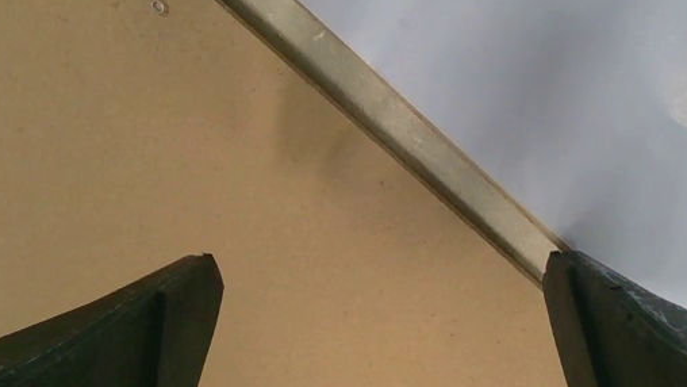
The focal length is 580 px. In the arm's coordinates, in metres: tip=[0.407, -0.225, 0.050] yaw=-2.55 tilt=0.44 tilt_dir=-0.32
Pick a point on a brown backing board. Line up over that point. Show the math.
Brown backing board: at (83, 135)
Where the gripper would land: (417, 203)
Gap right in the image ≈ -0.116 m
Gap up in the image ≈ 0.009 m
Image right, in the arm's axes = (cos(yaw), sin(yaw)) = (cos(-2.55), sin(-2.55)) = (-0.830, -0.558)
Image up, in the arm's axes = (-sin(yaw), cos(yaw)) = (0.558, -0.830)
Move = gap right * image right + gap up * image up = -0.116 * (-0.830, -0.558) + 0.009 * (0.558, -0.830) = (0.101, 0.057) m
New position = tip + move = (0.407, -0.225) + (0.101, 0.057) = (0.508, -0.168) m
Length of the move = sqrt(0.101^2 + 0.057^2) = 0.116 m
Lined up to begin with (within 0.02 m)? 0.116 >= 0.02, so no
